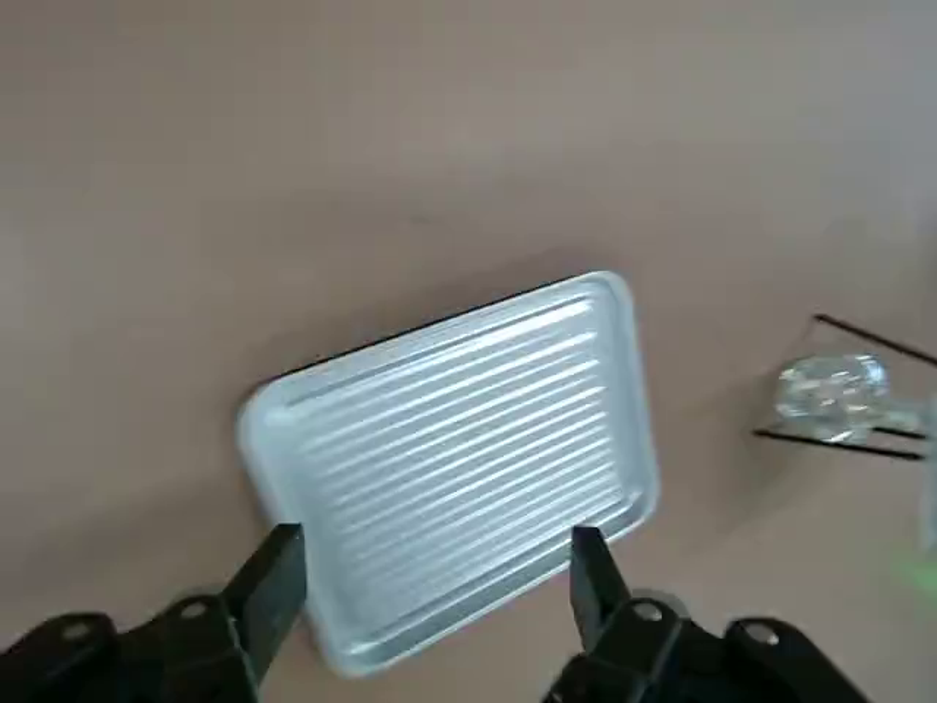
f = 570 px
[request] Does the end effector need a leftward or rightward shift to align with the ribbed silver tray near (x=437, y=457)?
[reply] left
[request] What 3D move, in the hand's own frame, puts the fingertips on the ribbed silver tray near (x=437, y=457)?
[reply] 0.7 inches left, then 1.4 inches down, then 7.9 inches forward
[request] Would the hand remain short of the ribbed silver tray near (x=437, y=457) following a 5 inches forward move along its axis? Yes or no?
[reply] Yes
